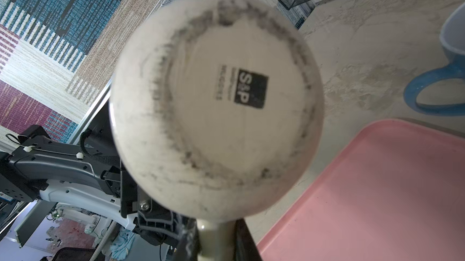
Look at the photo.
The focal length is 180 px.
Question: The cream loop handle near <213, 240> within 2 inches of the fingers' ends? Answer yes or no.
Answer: yes

